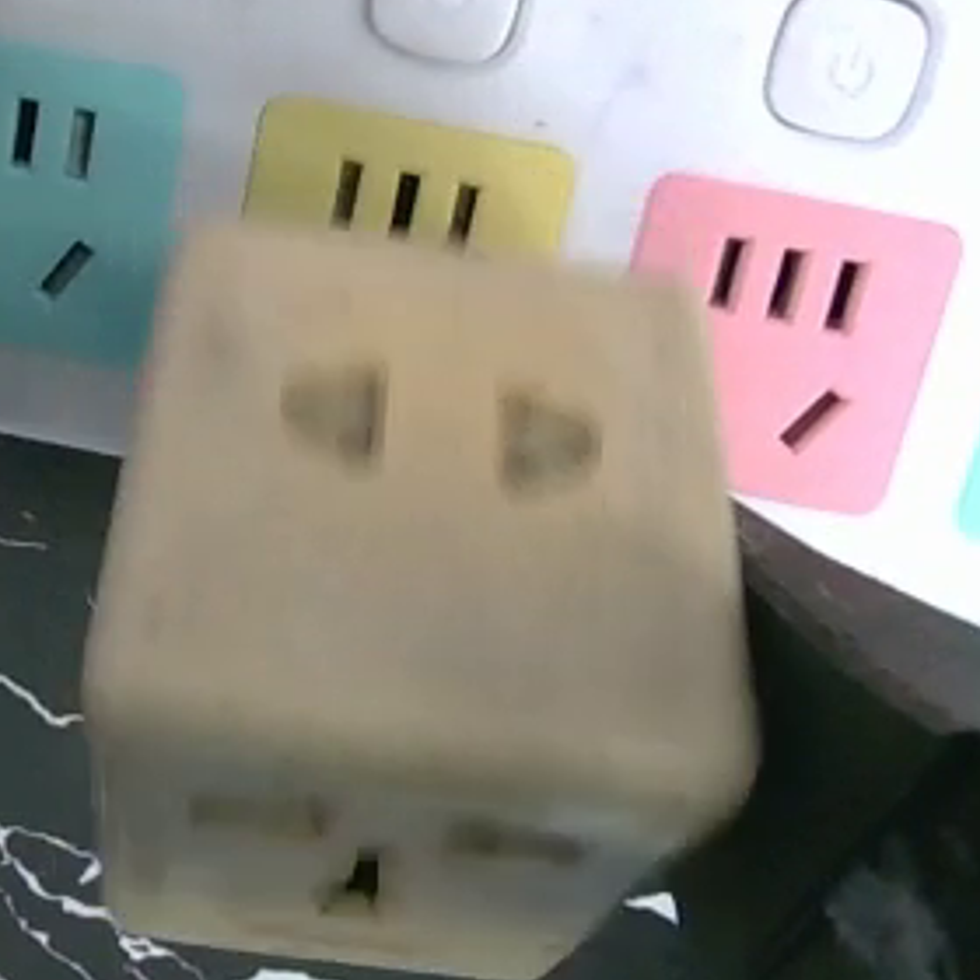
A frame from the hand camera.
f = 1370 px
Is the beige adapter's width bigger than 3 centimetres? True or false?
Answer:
True
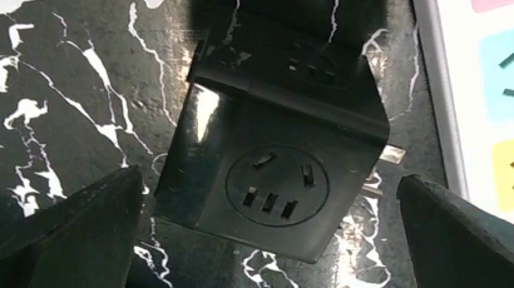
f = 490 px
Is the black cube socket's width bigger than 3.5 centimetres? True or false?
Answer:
True
